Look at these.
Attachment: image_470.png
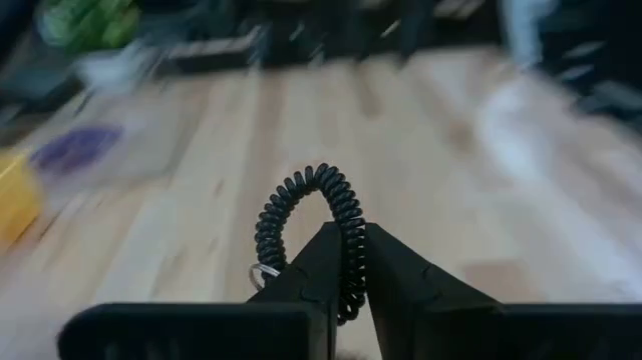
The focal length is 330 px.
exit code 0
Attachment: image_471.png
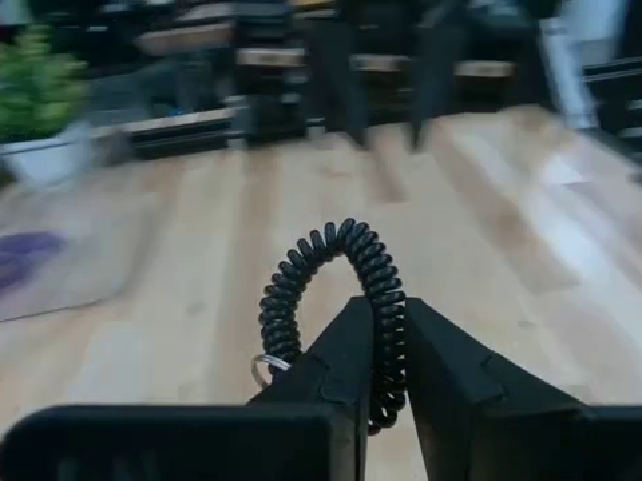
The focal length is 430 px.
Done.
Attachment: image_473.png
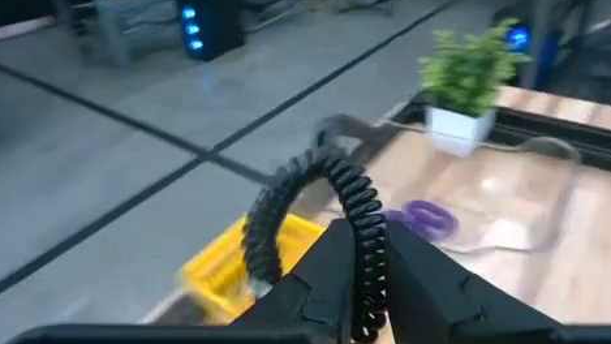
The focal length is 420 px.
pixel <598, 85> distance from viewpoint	82.0 inches
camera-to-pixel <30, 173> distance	90.0 inches
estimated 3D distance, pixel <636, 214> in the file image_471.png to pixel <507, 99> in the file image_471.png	12.2 inches
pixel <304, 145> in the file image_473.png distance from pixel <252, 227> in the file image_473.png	83.7 inches
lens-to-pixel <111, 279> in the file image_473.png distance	63.2 inches
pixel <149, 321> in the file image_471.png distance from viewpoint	12.9 inches
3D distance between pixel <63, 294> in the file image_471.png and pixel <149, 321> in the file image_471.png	3.9 inches
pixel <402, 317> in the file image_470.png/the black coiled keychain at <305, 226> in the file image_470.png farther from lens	The black coiled keychain at <305, 226> in the file image_470.png
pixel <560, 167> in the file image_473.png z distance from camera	20.6 inches
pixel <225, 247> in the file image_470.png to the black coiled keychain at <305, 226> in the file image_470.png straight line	2.6 inches
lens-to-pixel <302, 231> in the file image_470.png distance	10.5 inches
